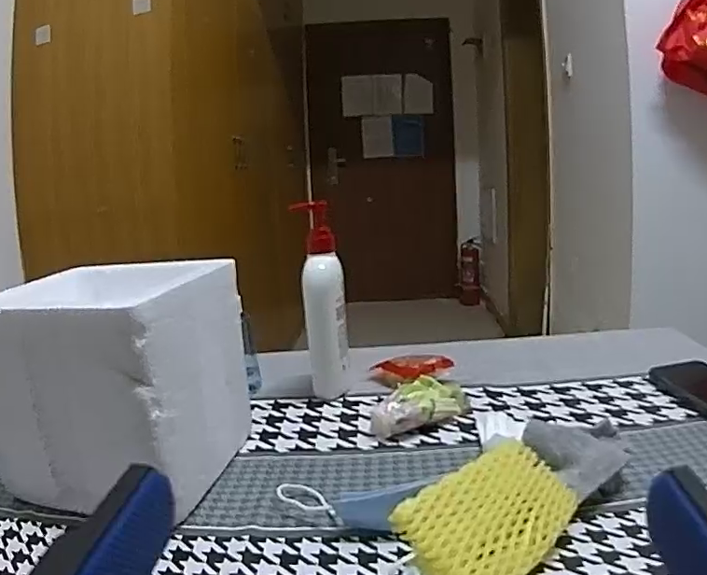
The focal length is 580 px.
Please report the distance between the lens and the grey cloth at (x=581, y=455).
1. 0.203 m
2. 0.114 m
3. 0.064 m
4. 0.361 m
4
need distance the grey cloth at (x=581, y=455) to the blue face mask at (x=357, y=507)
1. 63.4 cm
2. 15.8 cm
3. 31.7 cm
2
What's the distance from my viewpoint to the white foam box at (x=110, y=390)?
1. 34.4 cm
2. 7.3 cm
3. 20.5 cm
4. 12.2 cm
1
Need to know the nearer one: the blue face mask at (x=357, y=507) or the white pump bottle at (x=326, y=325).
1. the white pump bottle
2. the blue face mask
2
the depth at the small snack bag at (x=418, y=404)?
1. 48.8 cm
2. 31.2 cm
1
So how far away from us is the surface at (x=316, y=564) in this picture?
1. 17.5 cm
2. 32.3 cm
2
